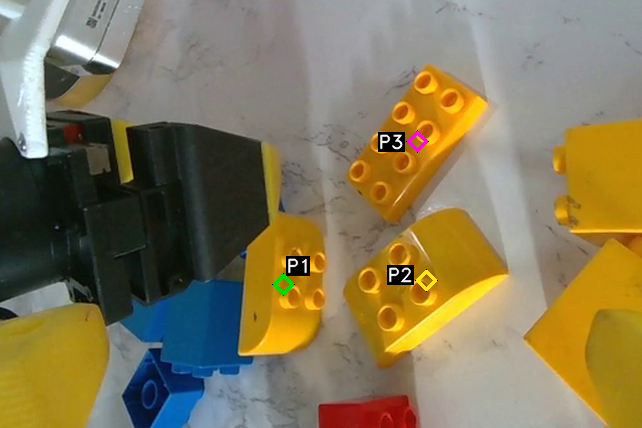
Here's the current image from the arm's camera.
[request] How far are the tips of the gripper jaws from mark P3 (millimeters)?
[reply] 122
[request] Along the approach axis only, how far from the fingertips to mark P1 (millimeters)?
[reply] 93
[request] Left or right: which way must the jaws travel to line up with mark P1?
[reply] left
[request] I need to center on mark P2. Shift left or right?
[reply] right
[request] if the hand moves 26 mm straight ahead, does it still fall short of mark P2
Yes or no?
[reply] yes
